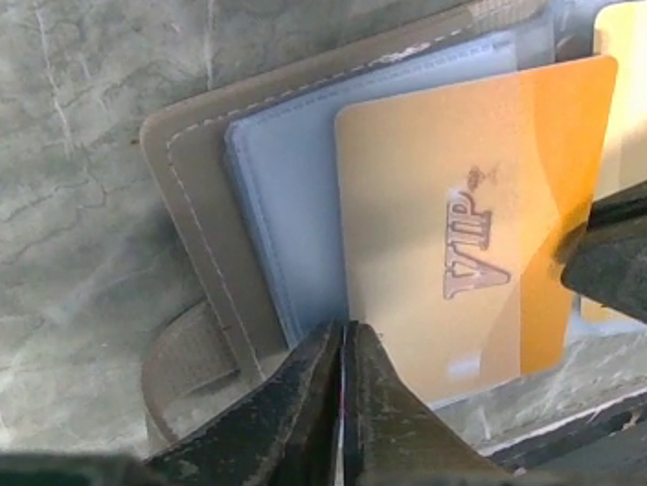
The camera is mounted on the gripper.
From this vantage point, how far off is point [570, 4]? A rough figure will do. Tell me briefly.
Measured from the camera, point [570, 4] is 13 centimeters away.

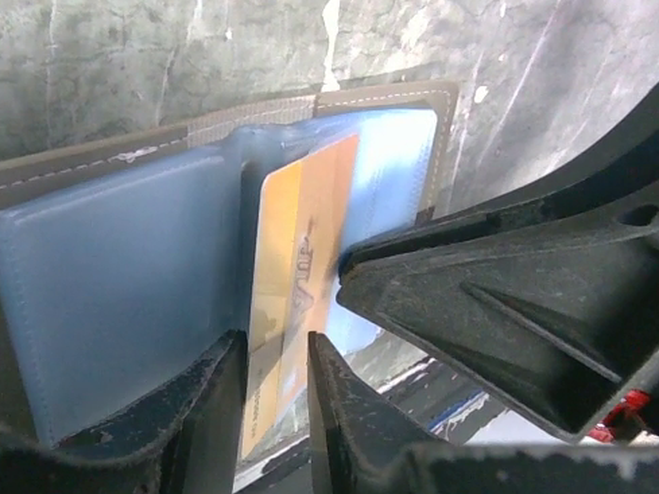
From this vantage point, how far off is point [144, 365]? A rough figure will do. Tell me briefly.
Measured from the camera, point [144, 365] is 11 centimeters away.

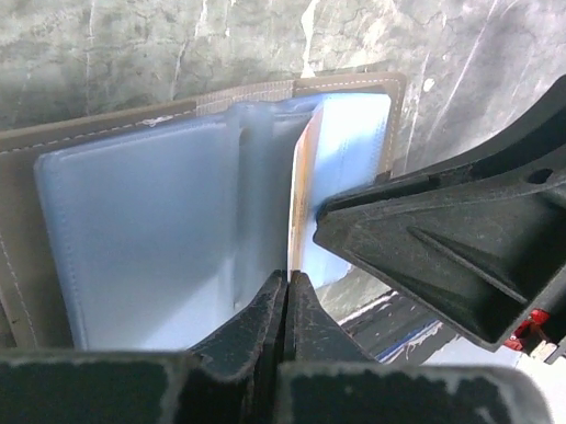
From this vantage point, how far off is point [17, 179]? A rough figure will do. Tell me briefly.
Measured from the camera, point [17, 179] is 11 centimeters away.

